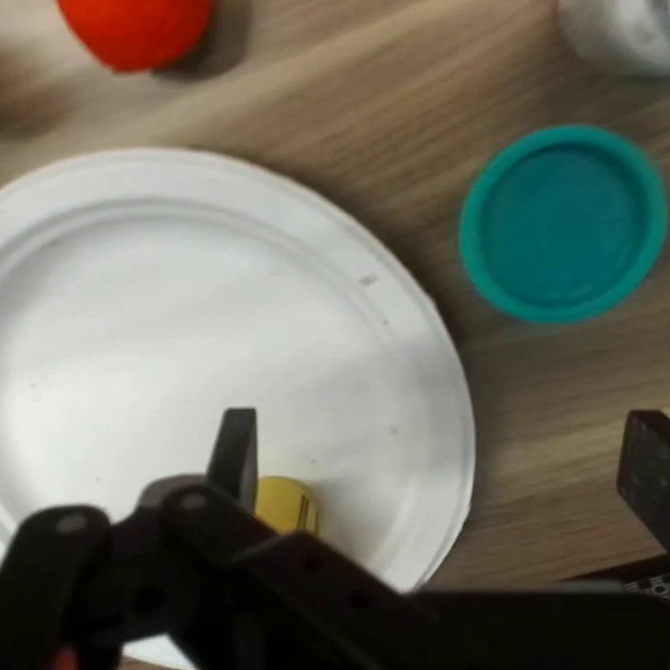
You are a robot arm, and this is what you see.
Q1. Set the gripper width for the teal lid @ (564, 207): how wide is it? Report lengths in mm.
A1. 50 mm.

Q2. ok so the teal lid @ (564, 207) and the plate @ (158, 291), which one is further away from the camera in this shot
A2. The plate.

